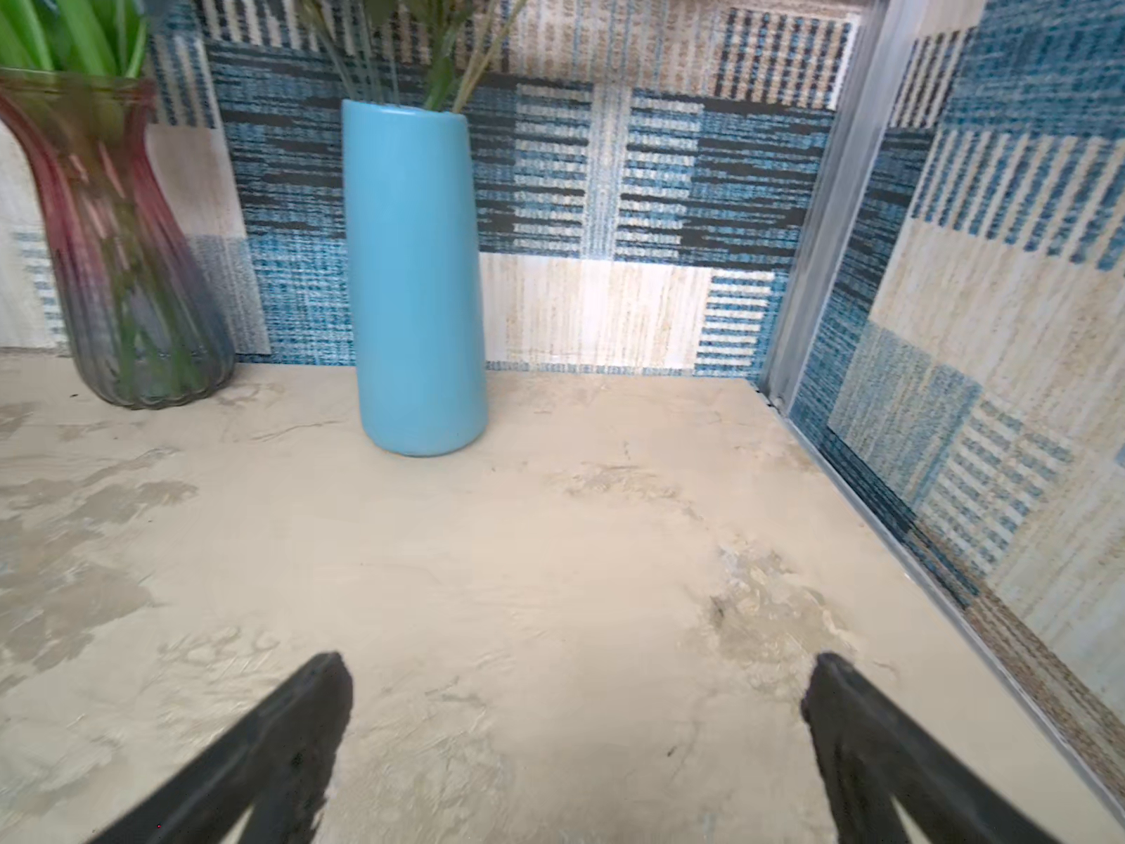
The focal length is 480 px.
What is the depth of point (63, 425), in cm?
35.9
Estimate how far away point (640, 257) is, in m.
0.501
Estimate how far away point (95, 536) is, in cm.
27.9
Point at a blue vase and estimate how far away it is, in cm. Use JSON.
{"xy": [408, 153], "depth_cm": 27.4}
